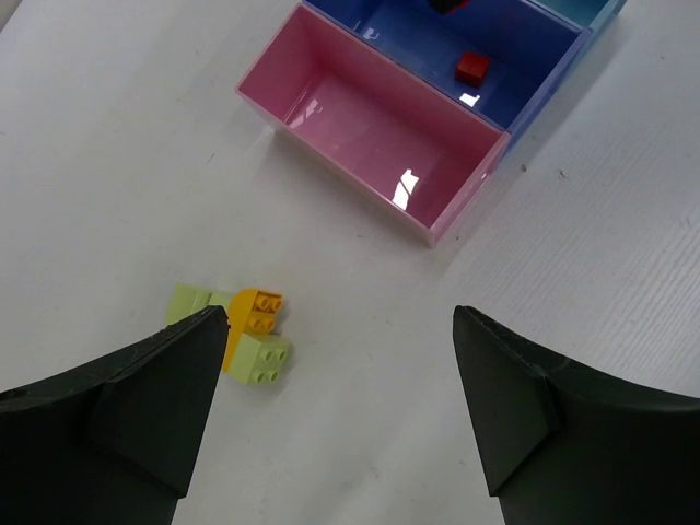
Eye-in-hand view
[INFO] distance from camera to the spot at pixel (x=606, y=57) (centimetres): 31
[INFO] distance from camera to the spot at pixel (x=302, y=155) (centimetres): 35
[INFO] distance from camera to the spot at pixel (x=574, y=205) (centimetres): 31
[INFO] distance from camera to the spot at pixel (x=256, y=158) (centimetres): 36
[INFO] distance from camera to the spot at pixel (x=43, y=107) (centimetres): 40
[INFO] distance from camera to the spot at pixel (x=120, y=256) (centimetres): 37
